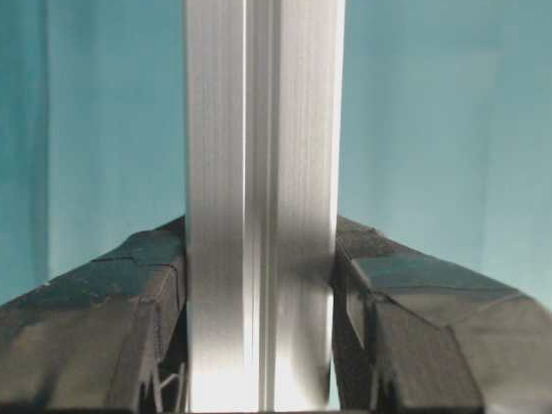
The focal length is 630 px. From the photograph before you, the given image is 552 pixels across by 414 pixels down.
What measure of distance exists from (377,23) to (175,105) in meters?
0.167

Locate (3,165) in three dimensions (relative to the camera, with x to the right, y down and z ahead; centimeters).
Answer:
(-21.1, -3.2, 48.6)

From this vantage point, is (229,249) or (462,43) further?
(462,43)

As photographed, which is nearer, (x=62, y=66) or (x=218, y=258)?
(x=218, y=258)

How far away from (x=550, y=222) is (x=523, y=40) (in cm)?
14.7

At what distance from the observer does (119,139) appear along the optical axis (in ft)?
1.590

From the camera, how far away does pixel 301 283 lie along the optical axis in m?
0.123

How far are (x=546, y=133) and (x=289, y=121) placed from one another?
43.8cm

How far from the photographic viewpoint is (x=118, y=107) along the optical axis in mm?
481

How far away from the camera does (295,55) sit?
0.114 metres

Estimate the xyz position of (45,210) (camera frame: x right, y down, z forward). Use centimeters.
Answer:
(-18.1, 0.3, 49.3)

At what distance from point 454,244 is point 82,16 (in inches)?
13.36

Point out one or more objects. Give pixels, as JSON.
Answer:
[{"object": "rail", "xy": [261, 160]}]

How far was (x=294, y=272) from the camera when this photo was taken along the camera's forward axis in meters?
0.123

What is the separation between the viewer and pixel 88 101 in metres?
0.480

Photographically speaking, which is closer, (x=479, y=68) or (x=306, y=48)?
(x=306, y=48)

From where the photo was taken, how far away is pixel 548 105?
19.45 inches

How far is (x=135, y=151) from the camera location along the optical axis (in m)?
0.486
